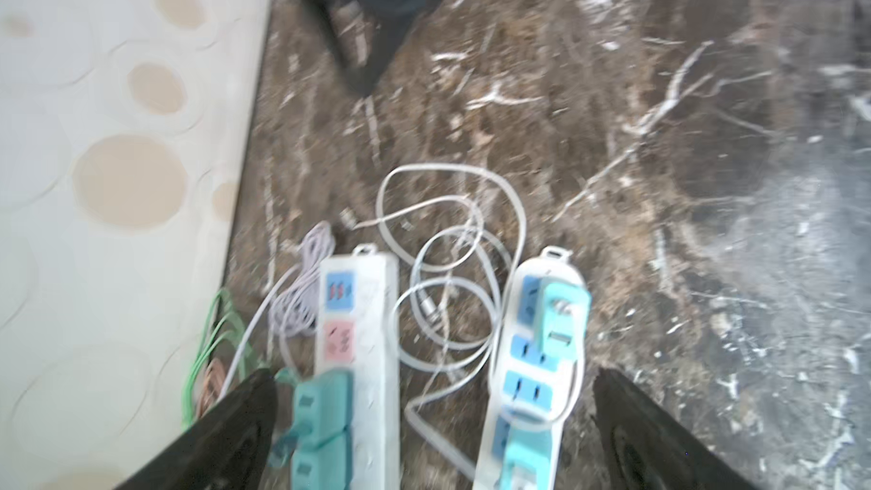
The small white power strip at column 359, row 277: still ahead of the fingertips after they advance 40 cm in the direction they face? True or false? False.
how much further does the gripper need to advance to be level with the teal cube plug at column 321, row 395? About 9.6 cm.
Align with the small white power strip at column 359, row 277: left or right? Left.
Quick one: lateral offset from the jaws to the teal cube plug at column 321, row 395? 9.0 cm left.
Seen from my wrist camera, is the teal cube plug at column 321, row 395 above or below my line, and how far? 14.9 cm down.
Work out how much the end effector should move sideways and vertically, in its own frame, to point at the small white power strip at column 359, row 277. 7.4 cm left / 11.0 cm down.
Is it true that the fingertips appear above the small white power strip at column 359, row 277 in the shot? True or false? False.
